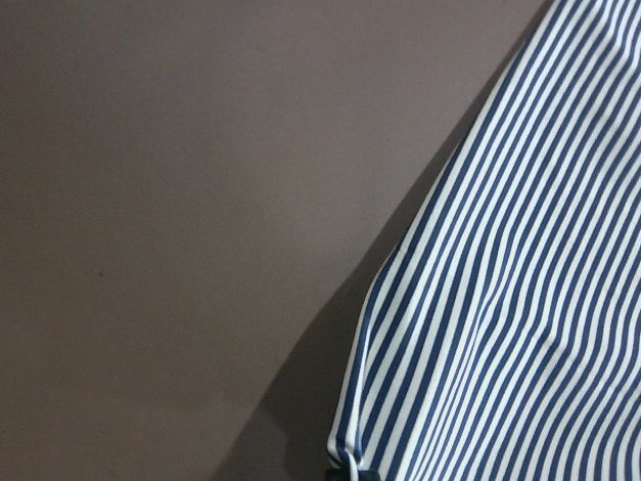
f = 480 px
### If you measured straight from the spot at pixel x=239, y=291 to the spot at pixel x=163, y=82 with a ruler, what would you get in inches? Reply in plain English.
The distance of the spot at pixel x=239, y=291 from the spot at pixel x=163, y=82 is about 3.6 inches.

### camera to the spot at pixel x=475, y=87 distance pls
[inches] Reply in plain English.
From the lens, the spot at pixel x=475, y=87 is about 8.8 inches away.

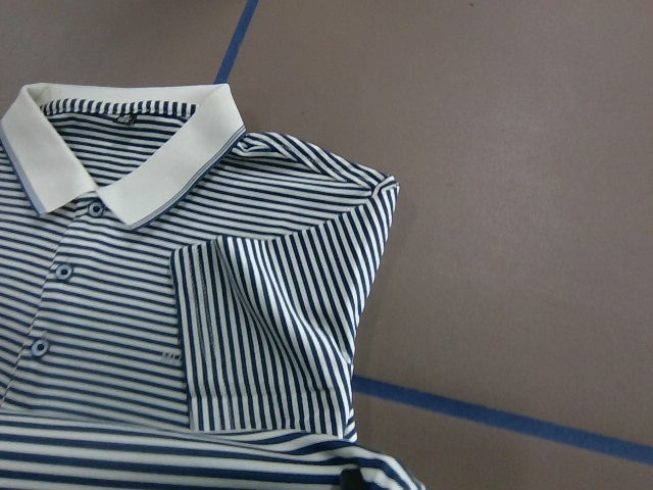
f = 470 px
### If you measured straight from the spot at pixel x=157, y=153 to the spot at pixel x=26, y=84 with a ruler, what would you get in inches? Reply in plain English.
The distance of the spot at pixel x=157, y=153 from the spot at pixel x=26, y=84 is about 5.8 inches.

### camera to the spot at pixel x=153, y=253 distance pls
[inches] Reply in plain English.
From the lens, the spot at pixel x=153, y=253 is about 12.7 inches away.

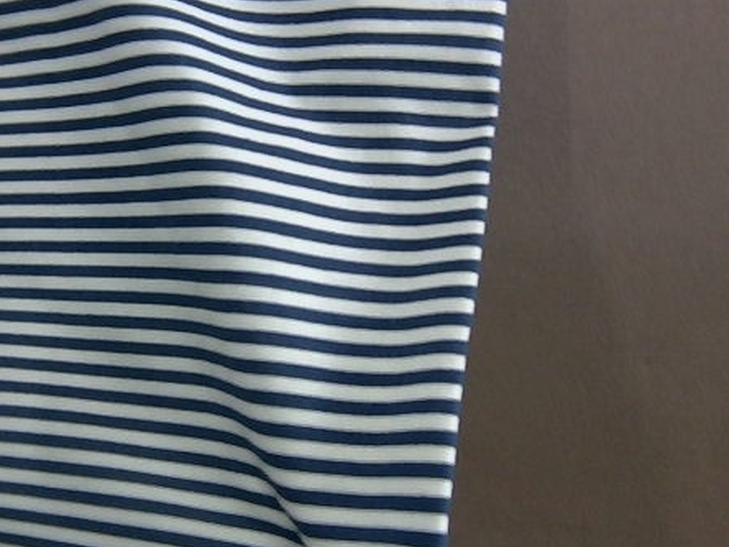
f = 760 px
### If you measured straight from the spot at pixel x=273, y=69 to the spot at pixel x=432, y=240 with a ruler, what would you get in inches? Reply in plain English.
The distance of the spot at pixel x=273, y=69 from the spot at pixel x=432, y=240 is about 2.4 inches.

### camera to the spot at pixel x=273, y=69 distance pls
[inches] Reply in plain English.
From the lens, the spot at pixel x=273, y=69 is about 7.7 inches away.

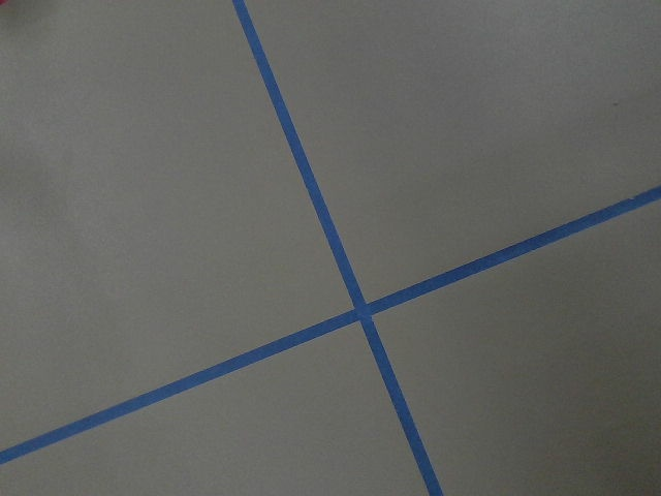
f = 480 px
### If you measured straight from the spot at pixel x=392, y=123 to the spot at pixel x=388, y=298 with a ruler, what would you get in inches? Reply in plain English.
The distance of the spot at pixel x=392, y=123 from the spot at pixel x=388, y=298 is about 5.8 inches.

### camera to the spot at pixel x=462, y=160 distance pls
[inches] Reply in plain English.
From the lens, the spot at pixel x=462, y=160 is about 15.7 inches away.

